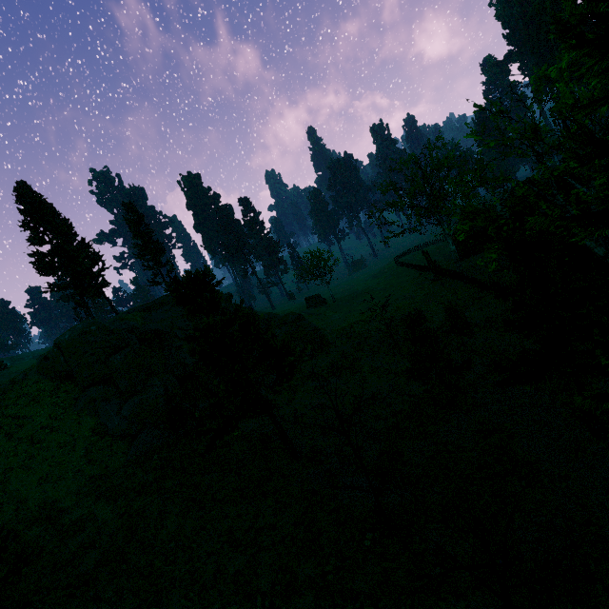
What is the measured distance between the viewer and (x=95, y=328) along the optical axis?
24.2 meters

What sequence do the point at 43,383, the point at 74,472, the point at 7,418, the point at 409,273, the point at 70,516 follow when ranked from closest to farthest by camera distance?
the point at 70,516, the point at 74,472, the point at 7,418, the point at 43,383, the point at 409,273

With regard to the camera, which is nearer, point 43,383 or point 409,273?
point 43,383

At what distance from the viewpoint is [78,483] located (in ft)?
65.1

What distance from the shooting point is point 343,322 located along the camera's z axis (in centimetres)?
4181

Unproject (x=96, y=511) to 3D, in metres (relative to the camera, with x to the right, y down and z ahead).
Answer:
(-11.15, 11.10, 16.33)

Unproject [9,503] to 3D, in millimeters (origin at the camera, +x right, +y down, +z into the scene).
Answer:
(-18209, 12286, 18766)

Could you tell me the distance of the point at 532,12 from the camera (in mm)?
65188

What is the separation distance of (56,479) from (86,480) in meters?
2.02

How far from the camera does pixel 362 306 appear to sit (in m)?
45.7

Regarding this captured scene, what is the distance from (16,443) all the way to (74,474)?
4.91m

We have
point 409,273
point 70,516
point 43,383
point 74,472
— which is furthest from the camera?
point 409,273

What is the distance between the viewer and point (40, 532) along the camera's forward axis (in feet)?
52.4

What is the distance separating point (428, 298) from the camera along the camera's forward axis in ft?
122

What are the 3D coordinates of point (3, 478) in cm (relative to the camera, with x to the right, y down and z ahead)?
(-1953, 1126, 1975)

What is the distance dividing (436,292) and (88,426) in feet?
121

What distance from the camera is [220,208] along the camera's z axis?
77.3m

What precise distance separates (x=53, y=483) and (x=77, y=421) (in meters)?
4.02

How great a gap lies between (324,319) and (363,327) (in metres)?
10.8

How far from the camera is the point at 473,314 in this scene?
28047 millimetres

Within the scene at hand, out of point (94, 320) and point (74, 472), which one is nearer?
point (74, 472)

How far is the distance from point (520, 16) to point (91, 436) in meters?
119

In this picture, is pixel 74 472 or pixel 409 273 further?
pixel 409 273
